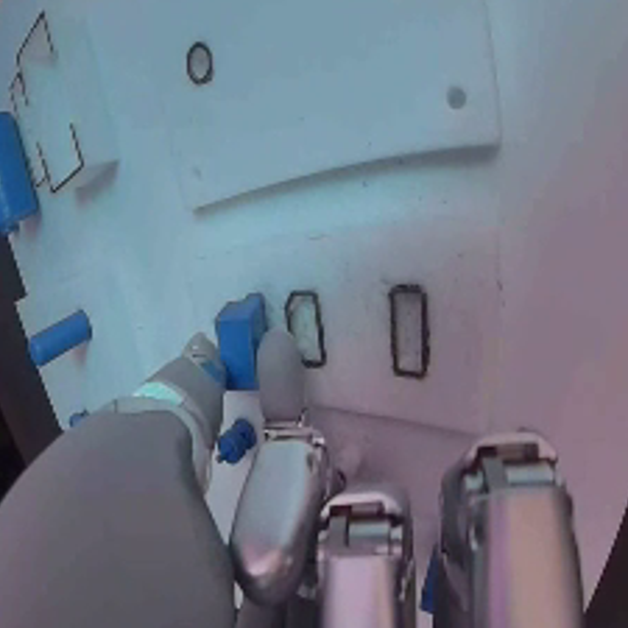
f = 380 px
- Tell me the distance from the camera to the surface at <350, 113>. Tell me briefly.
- About 4.4 inches from the camera.
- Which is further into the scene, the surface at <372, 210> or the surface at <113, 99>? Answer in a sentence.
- The surface at <113, 99> is farther.
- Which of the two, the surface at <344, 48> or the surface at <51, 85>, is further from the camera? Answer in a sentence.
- The surface at <51, 85> is farther.
